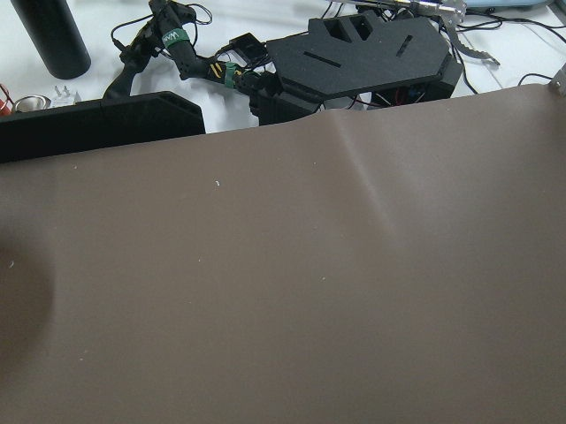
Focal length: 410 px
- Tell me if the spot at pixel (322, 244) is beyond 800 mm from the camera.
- No.
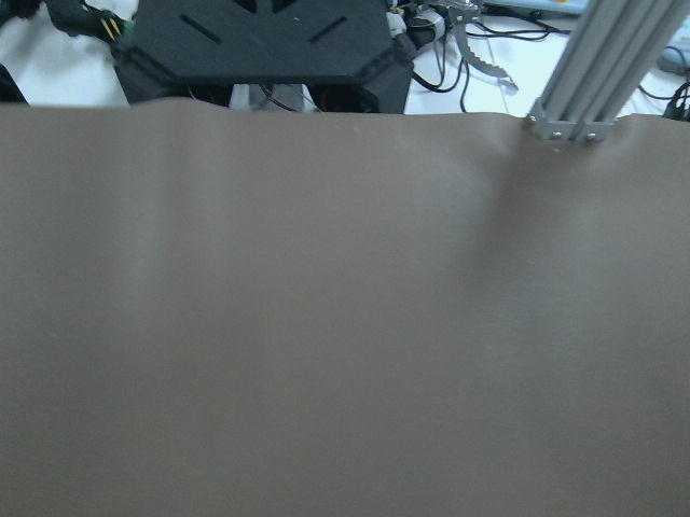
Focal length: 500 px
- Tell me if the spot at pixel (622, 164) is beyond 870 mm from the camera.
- No.
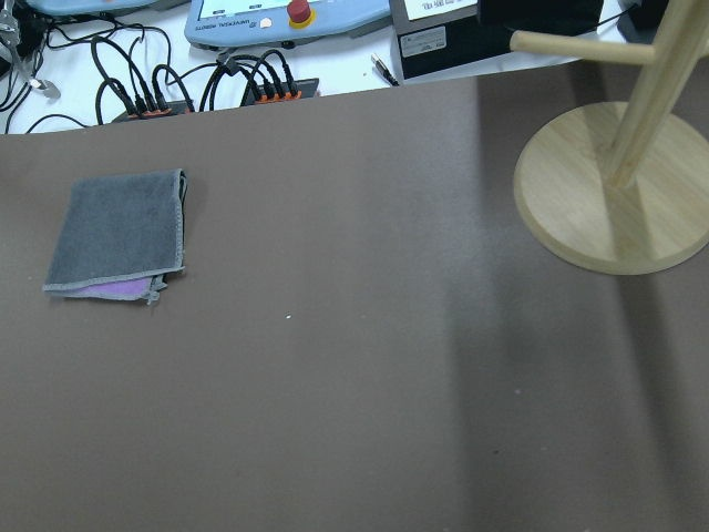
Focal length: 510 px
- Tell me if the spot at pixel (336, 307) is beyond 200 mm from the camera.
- Yes.
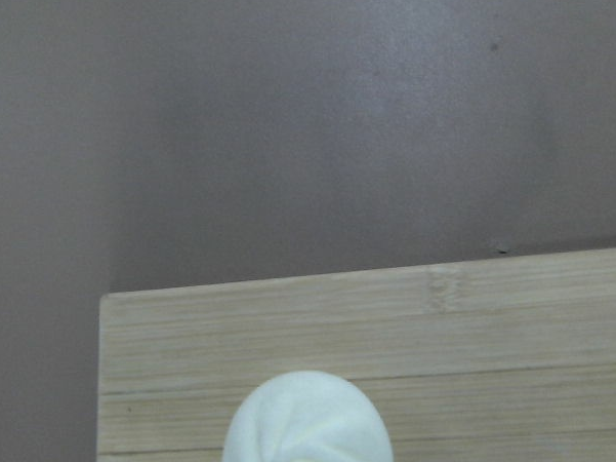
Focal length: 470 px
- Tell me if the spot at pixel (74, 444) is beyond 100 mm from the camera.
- Yes.
